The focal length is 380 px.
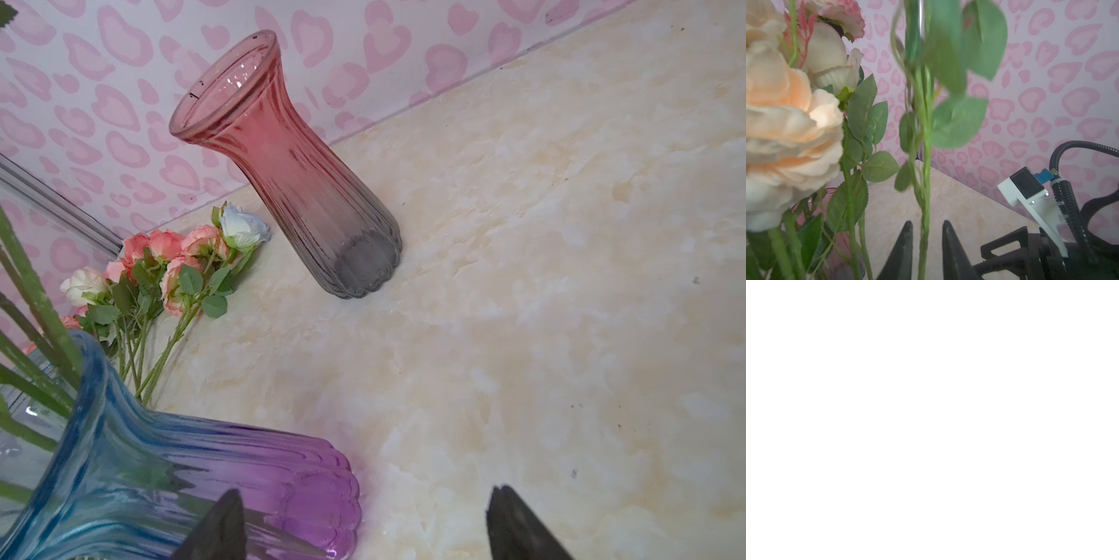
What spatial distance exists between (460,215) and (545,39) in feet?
0.88

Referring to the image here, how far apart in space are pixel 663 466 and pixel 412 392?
16.8 centimetres

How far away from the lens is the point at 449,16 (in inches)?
19.14

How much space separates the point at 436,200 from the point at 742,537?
329 mm

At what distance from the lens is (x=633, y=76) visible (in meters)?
0.38

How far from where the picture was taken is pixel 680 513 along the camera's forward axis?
20.6 centimetres

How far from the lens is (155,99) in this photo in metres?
0.59

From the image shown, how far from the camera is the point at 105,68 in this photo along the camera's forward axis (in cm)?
56.2

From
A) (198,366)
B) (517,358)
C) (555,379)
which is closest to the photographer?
(555,379)

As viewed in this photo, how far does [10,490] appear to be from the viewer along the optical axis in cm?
16.7

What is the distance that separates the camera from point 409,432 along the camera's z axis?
0.30 meters

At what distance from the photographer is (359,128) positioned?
0.60m

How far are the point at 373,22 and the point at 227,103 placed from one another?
339 mm

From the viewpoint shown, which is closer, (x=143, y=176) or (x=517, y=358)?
(x=517, y=358)

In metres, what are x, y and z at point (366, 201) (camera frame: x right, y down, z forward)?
(-0.007, -0.066, 0.350)

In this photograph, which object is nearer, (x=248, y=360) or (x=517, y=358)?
(x=517, y=358)

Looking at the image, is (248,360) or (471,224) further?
(248,360)

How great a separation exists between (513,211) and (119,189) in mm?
746

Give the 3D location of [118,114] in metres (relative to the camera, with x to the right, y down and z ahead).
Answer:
(-0.417, -0.252, 0.618)

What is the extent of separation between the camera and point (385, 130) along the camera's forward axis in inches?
21.33

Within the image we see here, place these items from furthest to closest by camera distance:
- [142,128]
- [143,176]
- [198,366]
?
[143,176]
[142,128]
[198,366]

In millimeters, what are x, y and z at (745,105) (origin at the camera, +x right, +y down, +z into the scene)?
(293, -128, 309)

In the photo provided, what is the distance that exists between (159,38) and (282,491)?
578 millimetres
